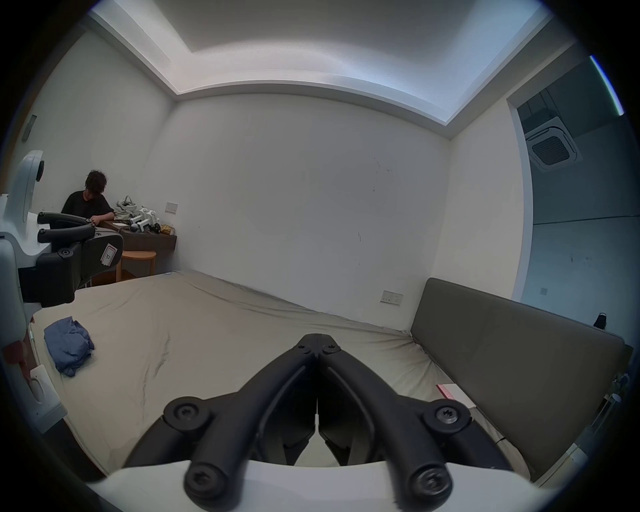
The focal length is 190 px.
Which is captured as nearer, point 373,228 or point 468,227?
point 468,227

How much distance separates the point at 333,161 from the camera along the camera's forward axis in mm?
1406

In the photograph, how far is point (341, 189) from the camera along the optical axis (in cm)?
141.4

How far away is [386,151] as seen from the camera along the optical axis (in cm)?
138.5

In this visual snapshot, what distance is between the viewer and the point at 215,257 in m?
1.474

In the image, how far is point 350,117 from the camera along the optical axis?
4.527ft

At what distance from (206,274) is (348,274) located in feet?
3.966

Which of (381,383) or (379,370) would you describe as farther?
(379,370)

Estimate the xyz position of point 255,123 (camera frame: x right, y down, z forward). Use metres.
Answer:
(-0.603, -1.233, 1.410)

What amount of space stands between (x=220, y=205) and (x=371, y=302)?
149.9 centimetres

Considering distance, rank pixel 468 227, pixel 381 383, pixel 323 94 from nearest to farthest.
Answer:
pixel 381 383
pixel 468 227
pixel 323 94

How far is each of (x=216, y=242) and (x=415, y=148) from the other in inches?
76.12

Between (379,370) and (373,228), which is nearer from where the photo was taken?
(379,370)

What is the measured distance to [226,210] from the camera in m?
1.453

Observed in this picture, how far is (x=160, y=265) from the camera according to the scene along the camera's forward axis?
4.938ft

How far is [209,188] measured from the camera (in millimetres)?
1451

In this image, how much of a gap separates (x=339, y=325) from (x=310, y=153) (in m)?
1.354

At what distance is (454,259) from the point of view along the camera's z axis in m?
1.148

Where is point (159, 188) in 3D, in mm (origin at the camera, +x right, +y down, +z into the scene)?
(-1732, -729, 1472)

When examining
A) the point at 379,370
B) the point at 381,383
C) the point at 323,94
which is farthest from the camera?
the point at 323,94

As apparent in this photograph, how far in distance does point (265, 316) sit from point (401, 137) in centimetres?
180.2

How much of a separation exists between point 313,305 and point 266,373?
1.430 metres

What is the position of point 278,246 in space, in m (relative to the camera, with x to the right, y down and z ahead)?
(-0.321, -0.073, 1.449)
